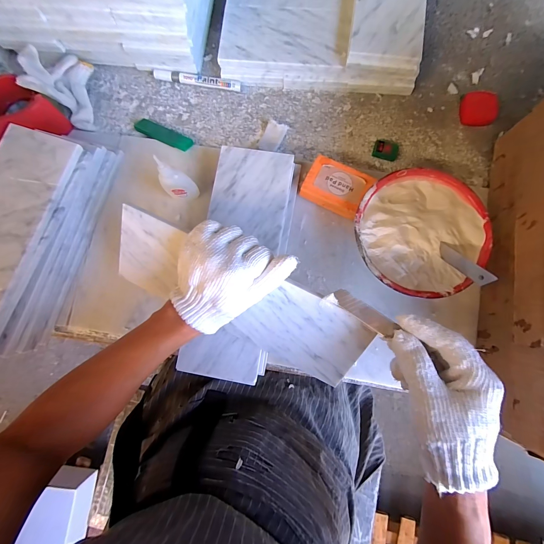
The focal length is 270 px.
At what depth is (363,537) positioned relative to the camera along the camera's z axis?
479 millimetres

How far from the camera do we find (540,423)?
0.850 ft

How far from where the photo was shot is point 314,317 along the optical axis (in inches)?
11.29

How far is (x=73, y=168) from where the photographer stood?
13.93 inches

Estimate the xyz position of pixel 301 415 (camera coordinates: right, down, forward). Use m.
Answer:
(0.045, 0.219, 0.411)

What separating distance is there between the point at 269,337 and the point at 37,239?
12.54 inches

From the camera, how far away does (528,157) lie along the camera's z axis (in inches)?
13.33

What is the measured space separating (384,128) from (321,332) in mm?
352

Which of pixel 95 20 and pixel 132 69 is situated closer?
pixel 95 20

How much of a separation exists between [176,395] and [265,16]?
617 mm

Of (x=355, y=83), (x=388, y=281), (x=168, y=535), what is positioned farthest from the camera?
(x=355, y=83)

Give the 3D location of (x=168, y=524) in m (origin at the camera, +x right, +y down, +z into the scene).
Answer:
(-0.086, 0.210, 0.224)

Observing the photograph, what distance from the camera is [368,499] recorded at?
48.9 centimetres

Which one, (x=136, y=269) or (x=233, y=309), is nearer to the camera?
(x=233, y=309)

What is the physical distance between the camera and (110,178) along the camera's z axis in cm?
41.6

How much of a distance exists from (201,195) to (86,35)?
29.1 centimetres

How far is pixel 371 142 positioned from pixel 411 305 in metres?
0.260

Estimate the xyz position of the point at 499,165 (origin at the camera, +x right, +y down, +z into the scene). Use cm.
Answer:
(33.0, -15.5, 39.2)

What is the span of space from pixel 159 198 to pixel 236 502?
40.2cm

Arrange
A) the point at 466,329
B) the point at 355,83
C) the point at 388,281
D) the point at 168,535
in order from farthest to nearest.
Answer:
the point at 355,83, the point at 466,329, the point at 388,281, the point at 168,535

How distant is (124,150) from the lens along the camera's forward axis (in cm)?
42.4

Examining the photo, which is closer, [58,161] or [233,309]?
[233,309]

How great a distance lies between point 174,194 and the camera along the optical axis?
0.394 meters
